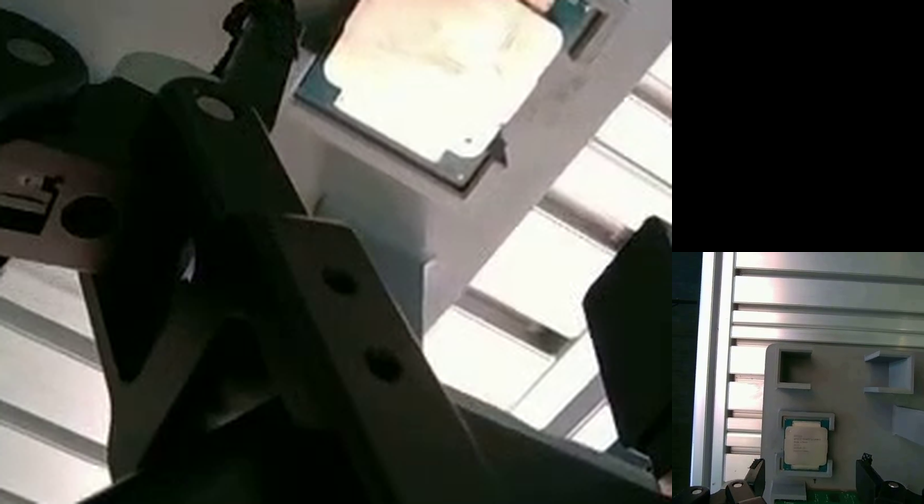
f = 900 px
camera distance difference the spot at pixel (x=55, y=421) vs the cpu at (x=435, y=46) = 106 mm
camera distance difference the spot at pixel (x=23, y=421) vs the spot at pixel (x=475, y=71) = 107 mm
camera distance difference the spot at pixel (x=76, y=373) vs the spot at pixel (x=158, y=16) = 75 mm
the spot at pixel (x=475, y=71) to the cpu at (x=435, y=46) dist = 11 mm
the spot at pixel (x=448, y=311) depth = 263 mm
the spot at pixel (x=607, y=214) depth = 241 mm
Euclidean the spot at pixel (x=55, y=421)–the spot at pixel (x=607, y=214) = 186 mm
